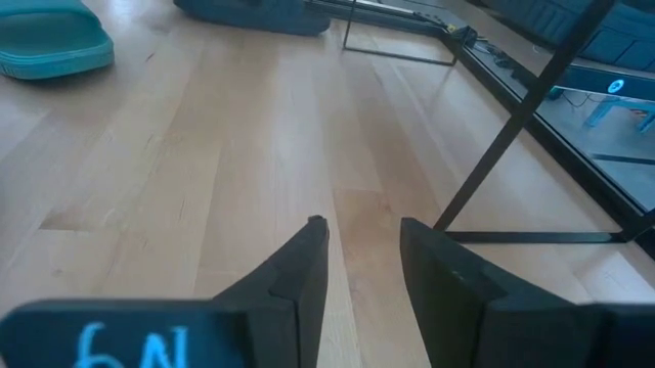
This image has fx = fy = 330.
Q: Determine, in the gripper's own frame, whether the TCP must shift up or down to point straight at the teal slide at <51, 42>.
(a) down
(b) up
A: b
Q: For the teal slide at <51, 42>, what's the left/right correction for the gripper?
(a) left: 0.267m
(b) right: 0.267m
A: a
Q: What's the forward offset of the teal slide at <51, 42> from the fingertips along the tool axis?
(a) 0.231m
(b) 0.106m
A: a
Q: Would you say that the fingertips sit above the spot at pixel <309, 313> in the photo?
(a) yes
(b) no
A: a
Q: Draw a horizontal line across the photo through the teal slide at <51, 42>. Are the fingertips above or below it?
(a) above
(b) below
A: b
